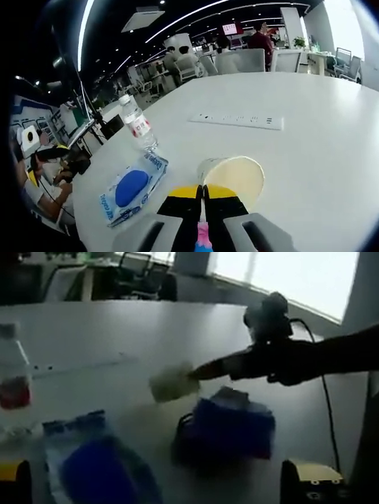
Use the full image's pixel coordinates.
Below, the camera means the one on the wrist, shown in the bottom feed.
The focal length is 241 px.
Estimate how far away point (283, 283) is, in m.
2.043
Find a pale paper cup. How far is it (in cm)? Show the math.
Pixel: (172, 384)
Opposite edges: (151, 391), (190, 377)
Apparent size = √((190 - 151)² + (391 - 377)²) = 41 px
True size ≈ 7.3 cm
Distance = focal length × true size / apparent size = 241 × 7.3 / 41 = 42.9 cm
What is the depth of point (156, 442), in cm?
34.2
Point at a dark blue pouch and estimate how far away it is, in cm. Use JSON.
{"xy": [226, 424], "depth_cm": 33.4}
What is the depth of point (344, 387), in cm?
60.2
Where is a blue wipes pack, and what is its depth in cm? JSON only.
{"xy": [99, 486], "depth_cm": 24.8}
